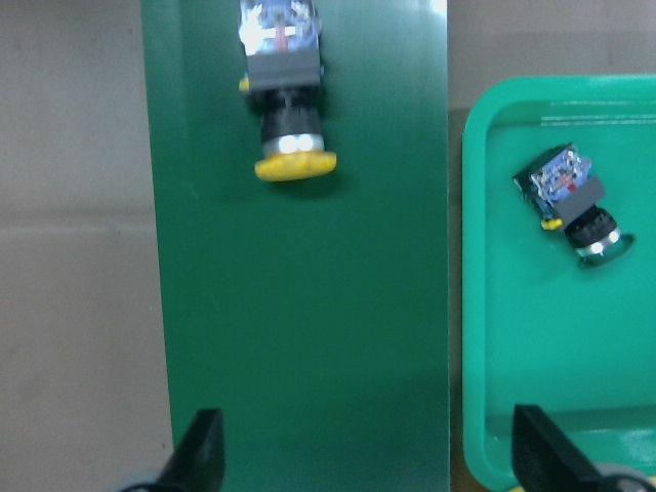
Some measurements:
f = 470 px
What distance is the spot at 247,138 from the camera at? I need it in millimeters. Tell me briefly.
The depth is 232 millimeters.
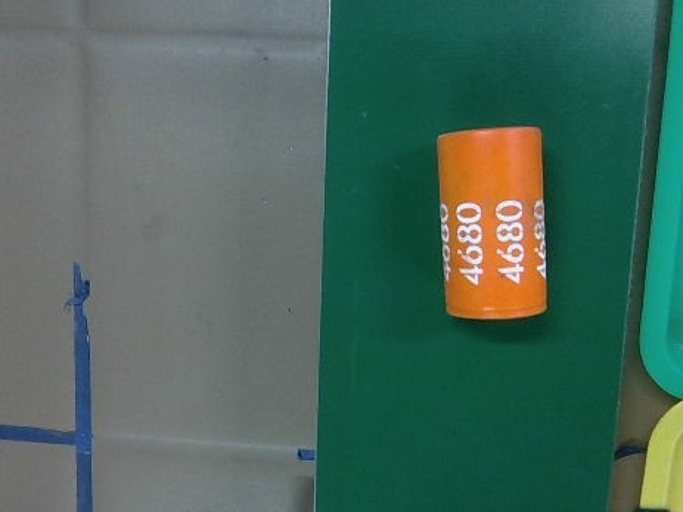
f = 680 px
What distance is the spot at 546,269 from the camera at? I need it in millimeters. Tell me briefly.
The depth is 321 millimeters.
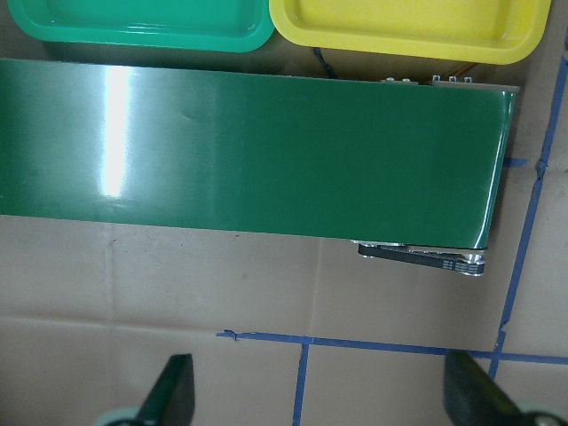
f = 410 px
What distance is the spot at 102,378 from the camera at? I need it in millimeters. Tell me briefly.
The depth is 537 millimeters.
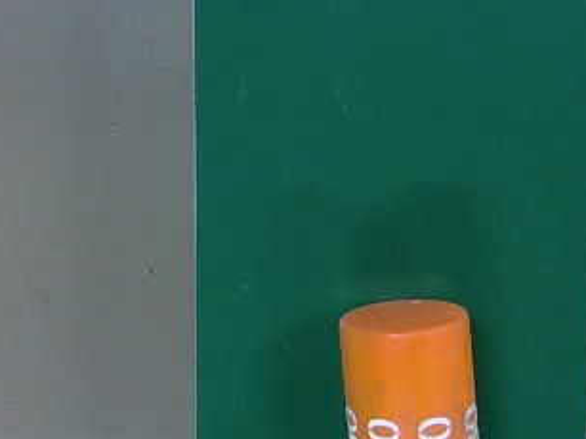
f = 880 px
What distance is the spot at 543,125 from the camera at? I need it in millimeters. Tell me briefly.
The depth is 315 millimeters.
